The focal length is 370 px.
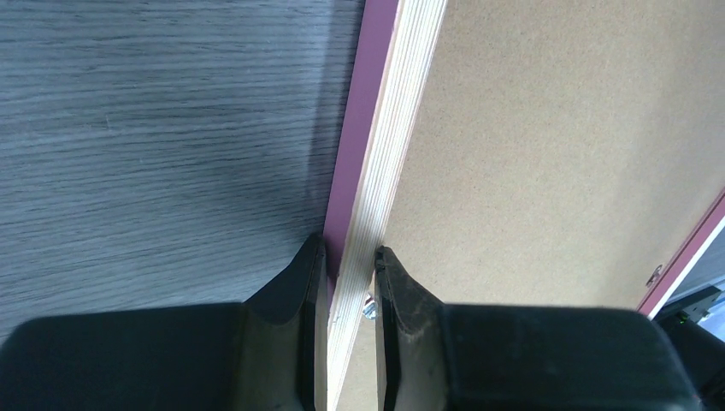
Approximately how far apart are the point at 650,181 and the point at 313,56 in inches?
9.30

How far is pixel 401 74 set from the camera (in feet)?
0.370

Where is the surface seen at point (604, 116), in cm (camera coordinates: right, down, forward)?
(12.1, -4.5, 18.2)

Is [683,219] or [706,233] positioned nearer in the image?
[683,219]

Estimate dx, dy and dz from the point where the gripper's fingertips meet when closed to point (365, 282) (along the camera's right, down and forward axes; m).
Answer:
(0.004, 0.014, 0.006)

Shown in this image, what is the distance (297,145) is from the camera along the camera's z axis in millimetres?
126

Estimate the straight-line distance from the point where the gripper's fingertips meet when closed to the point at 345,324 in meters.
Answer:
0.038

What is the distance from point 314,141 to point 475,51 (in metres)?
0.065

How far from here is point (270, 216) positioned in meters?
0.136

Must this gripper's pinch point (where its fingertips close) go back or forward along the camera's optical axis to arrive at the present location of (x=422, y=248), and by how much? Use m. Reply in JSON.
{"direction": "forward", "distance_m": 0.025}

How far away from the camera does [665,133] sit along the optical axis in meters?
0.214

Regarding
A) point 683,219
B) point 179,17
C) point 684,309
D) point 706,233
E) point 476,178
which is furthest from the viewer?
point 684,309

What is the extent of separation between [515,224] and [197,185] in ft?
0.509

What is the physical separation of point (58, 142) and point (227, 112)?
4.4cm

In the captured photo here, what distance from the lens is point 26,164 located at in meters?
0.097

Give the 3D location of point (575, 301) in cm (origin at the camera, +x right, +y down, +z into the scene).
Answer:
(16.1, 7.2, 27.7)

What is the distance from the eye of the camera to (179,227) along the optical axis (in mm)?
123

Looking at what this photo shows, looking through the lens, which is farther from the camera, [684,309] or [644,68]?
[684,309]

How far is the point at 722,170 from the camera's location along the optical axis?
271mm

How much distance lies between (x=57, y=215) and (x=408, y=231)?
124 mm

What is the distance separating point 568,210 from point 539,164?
0.166 ft

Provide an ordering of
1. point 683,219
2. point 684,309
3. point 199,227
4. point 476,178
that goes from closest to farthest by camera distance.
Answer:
point 199,227 < point 476,178 < point 683,219 < point 684,309

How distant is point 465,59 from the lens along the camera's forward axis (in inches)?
5.12

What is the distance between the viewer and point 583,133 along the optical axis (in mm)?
181

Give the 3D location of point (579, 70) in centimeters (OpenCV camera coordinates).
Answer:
(9.4, -5.9, 15.9)

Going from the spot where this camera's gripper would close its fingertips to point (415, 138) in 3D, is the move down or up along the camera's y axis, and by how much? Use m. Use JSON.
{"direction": "up", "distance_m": 0.044}
